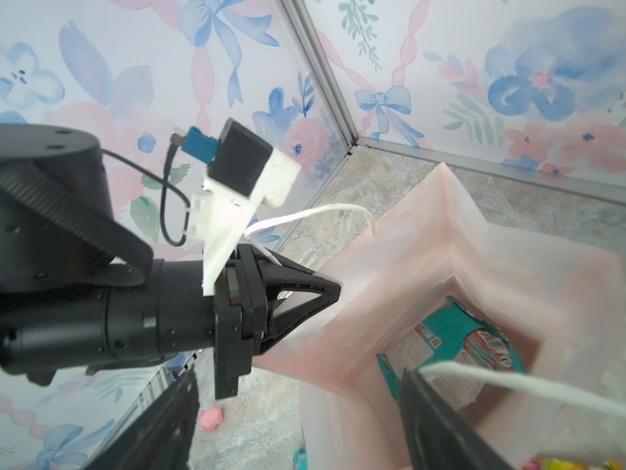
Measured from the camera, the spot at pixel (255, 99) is 54 cm away.
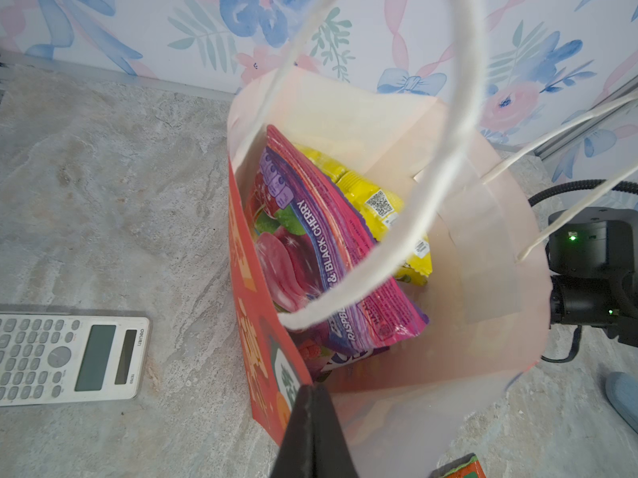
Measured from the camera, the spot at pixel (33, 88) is 37 cm away.
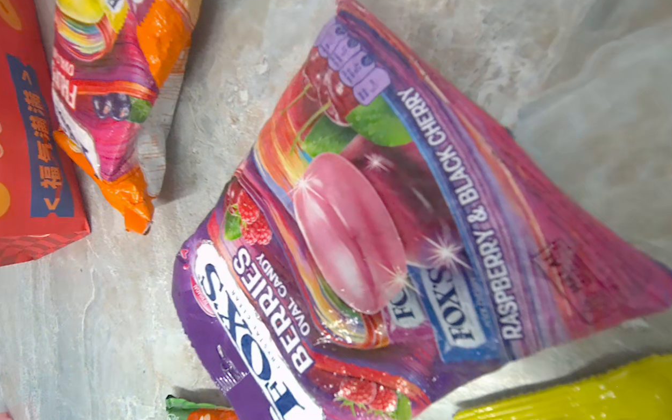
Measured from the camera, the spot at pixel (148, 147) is 18 cm away.
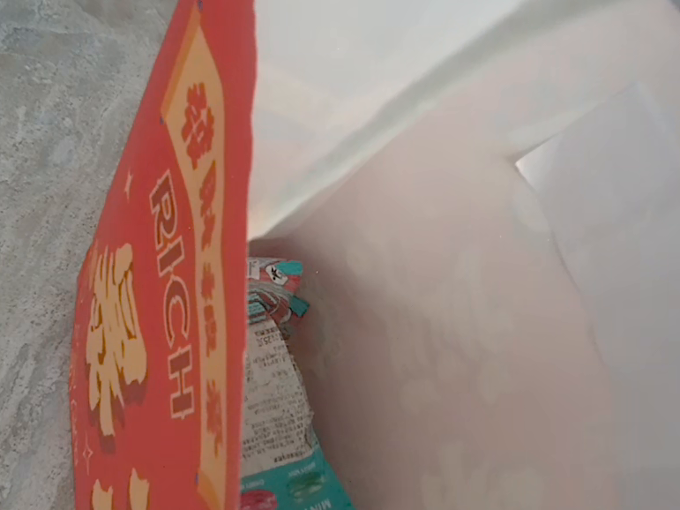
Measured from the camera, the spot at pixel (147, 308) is 12 cm away.
